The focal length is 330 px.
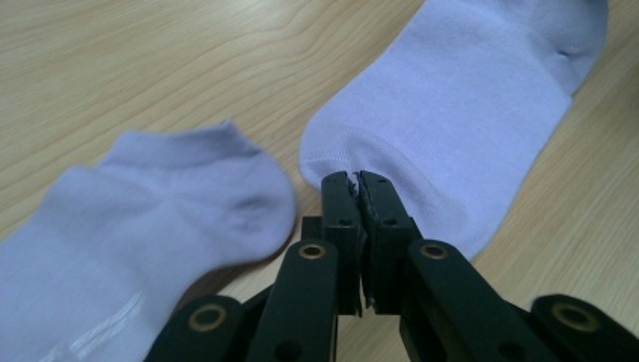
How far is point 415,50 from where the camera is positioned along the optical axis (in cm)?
17.5

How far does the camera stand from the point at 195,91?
17.8 cm

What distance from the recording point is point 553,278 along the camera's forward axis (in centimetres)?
14.2

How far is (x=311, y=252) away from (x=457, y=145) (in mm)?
109

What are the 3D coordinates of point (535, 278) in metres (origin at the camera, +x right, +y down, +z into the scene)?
(0.096, 0.043, 0.142)

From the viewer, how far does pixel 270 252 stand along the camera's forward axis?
5.50 inches

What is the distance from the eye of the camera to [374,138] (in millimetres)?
136

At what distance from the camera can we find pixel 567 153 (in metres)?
0.171

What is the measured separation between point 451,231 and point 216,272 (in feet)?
0.312

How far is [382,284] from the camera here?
3.11 inches

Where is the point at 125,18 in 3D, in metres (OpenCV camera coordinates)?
(-0.119, -0.100, 0.200)

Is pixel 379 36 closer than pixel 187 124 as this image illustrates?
No

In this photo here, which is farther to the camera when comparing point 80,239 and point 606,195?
point 606,195

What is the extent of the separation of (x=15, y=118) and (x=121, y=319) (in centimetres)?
12.3

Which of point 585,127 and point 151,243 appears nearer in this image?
point 151,243

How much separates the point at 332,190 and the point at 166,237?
0.261 ft

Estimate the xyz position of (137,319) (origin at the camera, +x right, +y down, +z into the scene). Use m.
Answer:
(-0.069, 0.053, 0.124)

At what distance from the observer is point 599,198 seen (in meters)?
0.160

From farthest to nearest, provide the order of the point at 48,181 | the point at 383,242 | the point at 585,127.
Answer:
the point at 585,127, the point at 48,181, the point at 383,242

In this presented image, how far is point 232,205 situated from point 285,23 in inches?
4.89

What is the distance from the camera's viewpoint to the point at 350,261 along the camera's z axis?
0.079 m

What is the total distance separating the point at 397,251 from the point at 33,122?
0.191 meters

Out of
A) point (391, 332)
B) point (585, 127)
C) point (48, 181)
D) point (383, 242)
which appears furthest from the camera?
point (585, 127)
